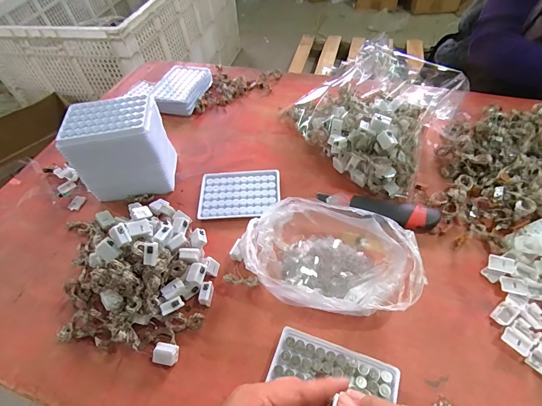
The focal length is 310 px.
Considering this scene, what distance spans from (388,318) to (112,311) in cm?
32.8

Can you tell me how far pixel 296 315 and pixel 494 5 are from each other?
2.534 feet

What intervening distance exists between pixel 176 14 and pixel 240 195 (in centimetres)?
104.0

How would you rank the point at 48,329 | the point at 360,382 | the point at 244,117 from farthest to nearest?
the point at 244,117 → the point at 48,329 → the point at 360,382

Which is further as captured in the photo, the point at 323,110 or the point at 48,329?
the point at 323,110

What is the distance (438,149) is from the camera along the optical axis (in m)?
0.54

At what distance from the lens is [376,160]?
1.589 ft

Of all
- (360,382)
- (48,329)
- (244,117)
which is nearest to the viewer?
(360,382)

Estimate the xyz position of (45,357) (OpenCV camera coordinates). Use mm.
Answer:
(-274, 188, 377)

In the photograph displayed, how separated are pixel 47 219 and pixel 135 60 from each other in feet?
2.40

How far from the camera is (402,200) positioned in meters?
0.49

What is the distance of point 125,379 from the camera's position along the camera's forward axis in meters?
0.36

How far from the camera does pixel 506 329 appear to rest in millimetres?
364

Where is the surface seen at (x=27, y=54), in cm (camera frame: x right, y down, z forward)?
(-82.8, -50.7, 105.8)

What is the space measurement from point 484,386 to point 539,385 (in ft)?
0.19

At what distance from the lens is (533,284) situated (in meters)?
0.40

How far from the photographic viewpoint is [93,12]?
1.68m

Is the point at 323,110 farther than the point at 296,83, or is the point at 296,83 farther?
the point at 296,83

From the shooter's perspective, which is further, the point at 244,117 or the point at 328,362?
the point at 244,117

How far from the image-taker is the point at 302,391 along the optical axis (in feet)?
0.79

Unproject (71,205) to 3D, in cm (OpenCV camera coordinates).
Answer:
(-33.5, 0.4, 52.3)

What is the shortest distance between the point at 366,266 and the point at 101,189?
43.2 centimetres

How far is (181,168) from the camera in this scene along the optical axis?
566 mm
